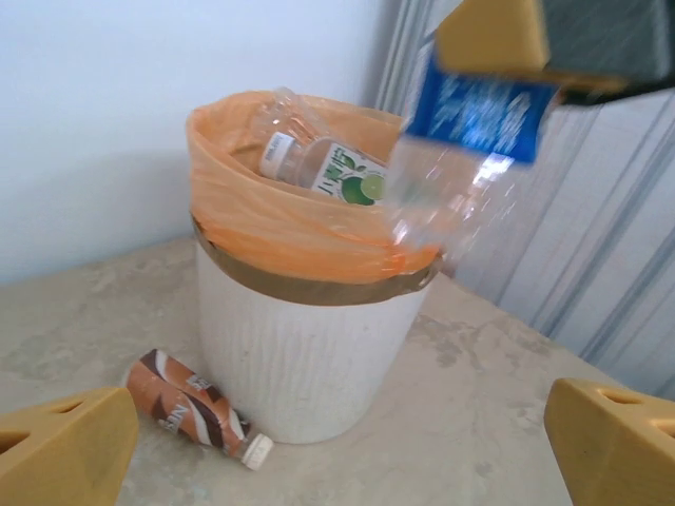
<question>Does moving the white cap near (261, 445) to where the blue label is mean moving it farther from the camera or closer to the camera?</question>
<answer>closer</answer>
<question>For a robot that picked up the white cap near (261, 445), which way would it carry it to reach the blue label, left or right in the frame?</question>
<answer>right</answer>
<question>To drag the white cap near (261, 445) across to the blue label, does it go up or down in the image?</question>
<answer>up</answer>
